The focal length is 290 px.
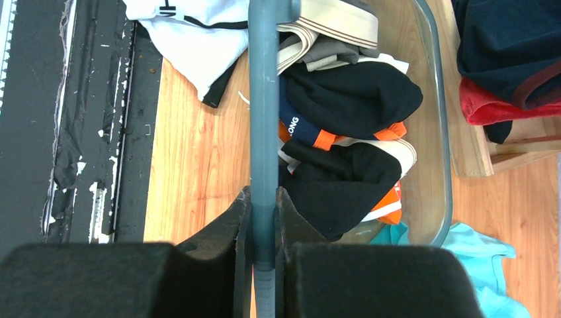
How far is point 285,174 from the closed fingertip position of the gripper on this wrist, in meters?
0.179

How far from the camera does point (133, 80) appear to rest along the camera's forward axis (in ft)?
1.135

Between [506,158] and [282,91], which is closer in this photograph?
[282,91]

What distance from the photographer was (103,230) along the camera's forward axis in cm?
32.3

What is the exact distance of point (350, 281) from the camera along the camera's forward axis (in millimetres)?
31

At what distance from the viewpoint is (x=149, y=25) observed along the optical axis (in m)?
0.345

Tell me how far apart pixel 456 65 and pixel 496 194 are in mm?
239

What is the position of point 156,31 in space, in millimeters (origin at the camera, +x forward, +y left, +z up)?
(347, 149, 154)

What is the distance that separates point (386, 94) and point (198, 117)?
0.223 metres

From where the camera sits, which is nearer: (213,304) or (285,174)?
(213,304)

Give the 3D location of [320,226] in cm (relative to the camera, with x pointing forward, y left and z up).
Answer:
(30.8, -4.6, -7.5)

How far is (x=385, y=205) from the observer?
1.143 feet

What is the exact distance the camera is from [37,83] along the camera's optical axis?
31.1cm

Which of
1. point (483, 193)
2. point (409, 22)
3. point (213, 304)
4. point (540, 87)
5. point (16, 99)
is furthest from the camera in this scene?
point (483, 193)

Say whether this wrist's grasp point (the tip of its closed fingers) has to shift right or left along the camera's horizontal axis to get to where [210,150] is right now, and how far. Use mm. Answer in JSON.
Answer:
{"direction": "left", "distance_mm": 79}

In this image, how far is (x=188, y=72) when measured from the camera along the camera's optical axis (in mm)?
338

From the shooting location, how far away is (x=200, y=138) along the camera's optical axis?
1.179 feet

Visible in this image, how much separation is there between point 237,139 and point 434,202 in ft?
0.886

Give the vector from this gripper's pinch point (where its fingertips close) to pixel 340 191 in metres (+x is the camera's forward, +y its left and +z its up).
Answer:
(0.143, -0.070, -0.015)

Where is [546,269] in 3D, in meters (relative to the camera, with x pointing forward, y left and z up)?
(0.504, -0.478, -0.201)

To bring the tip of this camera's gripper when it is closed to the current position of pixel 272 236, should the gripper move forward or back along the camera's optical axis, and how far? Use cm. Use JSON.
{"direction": "back", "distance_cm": 3.0}

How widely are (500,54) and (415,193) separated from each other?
199 millimetres

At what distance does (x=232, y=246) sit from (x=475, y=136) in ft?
1.505

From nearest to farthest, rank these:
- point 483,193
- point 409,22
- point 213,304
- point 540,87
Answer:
point 213,304, point 540,87, point 409,22, point 483,193

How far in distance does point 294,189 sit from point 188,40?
0.224 m

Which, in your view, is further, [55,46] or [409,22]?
[409,22]

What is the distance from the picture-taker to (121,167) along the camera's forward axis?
335 millimetres
